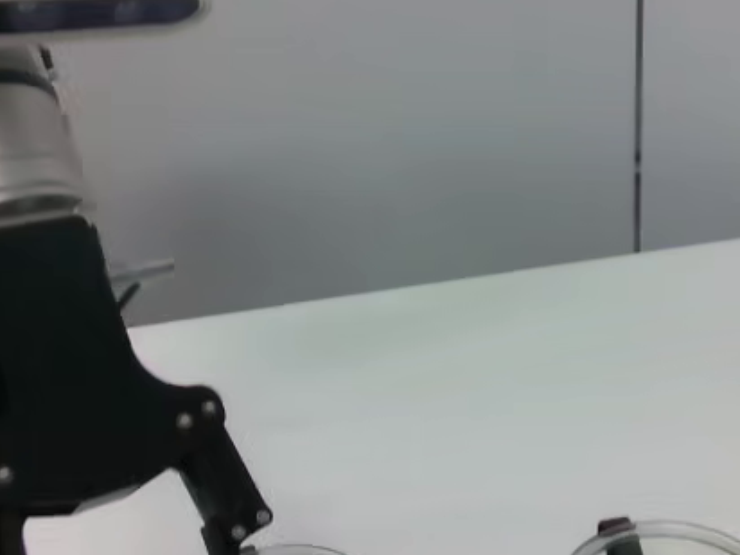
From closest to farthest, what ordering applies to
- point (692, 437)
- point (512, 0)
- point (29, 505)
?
point (29, 505)
point (692, 437)
point (512, 0)

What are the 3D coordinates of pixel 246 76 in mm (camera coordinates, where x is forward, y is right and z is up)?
(731, -82, 134)

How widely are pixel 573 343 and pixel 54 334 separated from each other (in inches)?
14.03

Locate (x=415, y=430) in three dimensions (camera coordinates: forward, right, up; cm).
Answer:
(55.8, 2.4, -7.9)

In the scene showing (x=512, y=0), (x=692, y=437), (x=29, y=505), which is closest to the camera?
(x=29, y=505)

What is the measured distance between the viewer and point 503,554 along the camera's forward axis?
18.48 inches

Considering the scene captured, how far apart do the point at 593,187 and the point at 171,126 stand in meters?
0.296

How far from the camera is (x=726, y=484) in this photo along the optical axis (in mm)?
491

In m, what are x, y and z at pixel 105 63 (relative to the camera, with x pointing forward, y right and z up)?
(0.730, -0.174, 0.141)

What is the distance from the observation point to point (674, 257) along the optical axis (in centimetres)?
68.5

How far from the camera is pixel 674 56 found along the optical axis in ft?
2.361

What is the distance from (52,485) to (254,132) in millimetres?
465

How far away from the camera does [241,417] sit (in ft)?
1.930

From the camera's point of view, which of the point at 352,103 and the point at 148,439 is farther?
the point at 352,103

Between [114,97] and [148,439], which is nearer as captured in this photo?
[148,439]

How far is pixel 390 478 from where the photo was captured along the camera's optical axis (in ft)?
1.723

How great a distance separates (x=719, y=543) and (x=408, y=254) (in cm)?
42.5

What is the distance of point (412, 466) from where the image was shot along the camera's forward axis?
53.1 centimetres

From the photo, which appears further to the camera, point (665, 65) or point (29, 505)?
point (665, 65)

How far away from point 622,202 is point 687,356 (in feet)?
0.680

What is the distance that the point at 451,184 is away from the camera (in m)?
0.765

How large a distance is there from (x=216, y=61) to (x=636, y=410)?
0.363m

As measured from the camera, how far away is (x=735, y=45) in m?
0.716
